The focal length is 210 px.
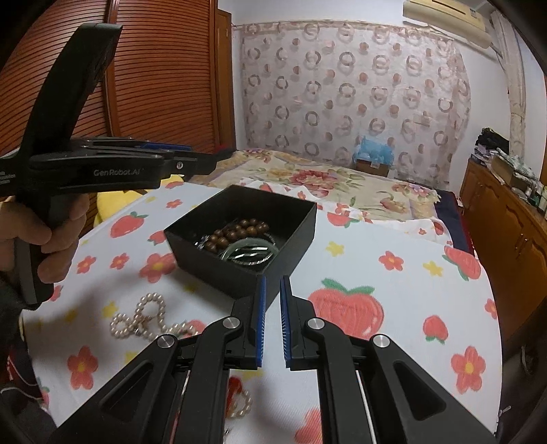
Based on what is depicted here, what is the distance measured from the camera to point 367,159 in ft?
5.360

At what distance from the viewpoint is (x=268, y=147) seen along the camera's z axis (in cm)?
220.3

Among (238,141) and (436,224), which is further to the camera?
(238,141)

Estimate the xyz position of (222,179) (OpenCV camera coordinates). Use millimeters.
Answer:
(-259, -265, 1043)

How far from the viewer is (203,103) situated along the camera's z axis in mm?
1075

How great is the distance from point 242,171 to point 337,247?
3.259 ft

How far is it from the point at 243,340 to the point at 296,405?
0.105m

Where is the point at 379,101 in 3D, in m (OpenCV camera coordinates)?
(0.966, -1.166, 1.454)

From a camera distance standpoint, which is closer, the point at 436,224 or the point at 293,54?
the point at 436,224

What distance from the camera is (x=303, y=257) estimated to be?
252 millimetres

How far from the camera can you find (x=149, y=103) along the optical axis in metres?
0.745

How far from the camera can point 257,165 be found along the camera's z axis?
49.64 inches

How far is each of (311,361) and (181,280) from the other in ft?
0.658

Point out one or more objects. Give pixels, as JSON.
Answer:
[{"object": "pearl necklace", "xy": [144, 319]}, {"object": "black box", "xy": [297, 219]}, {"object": "brown wooden bead bracelet", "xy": [236, 234]}]

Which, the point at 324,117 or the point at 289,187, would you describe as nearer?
the point at 289,187

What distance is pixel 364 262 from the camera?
23.9 centimetres

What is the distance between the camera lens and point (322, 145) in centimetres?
194.1

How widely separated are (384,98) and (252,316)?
2.073 m
